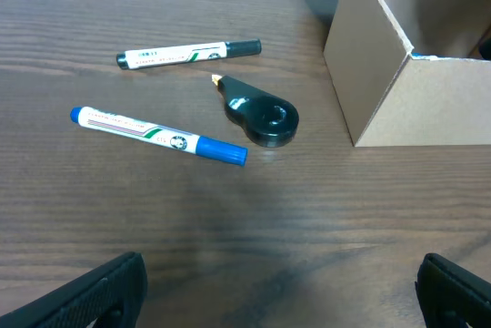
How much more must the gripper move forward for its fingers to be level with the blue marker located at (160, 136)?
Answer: Roughly 14.2cm
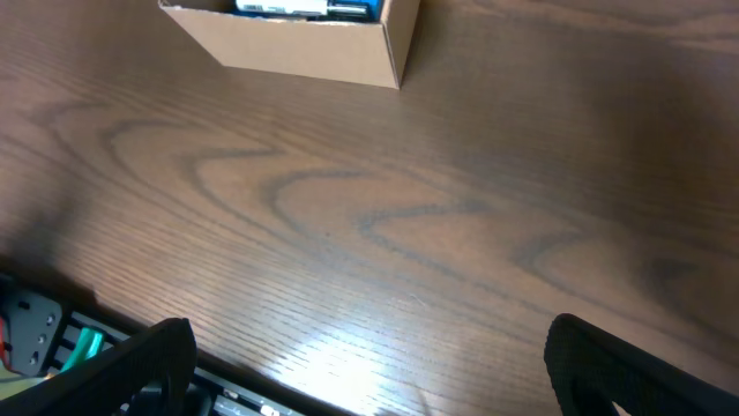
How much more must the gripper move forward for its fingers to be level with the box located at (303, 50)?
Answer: Roughly 27.1cm
